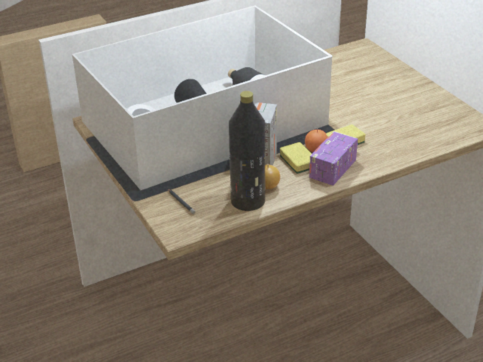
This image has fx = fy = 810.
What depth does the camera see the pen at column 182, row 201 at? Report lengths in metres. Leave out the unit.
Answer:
2.05
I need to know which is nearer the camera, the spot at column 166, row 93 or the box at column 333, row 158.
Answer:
box at column 333, row 158
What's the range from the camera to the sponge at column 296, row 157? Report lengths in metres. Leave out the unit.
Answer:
2.18
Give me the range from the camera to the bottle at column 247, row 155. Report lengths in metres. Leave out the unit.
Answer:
1.94
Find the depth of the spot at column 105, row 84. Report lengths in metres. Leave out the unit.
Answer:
2.36
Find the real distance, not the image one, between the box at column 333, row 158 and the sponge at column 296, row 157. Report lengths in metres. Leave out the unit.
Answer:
0.12
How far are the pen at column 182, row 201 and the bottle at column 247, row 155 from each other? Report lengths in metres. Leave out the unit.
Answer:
0.23
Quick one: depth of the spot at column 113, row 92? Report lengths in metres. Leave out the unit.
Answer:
2.39
